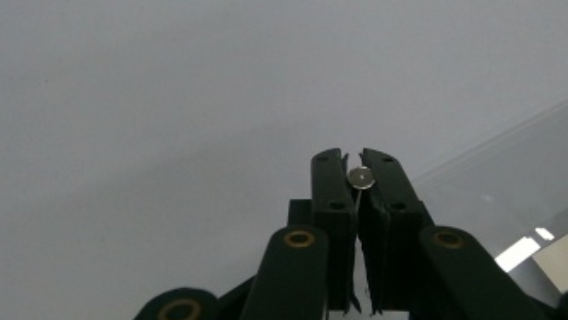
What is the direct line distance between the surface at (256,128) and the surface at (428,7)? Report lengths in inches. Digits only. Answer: 4.7
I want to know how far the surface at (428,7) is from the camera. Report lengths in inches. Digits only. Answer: 7.7
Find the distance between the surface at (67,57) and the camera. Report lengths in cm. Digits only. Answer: 17.1
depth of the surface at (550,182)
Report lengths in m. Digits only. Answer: 0.159
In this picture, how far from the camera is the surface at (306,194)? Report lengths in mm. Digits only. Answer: 152
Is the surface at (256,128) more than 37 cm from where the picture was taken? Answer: Nope.
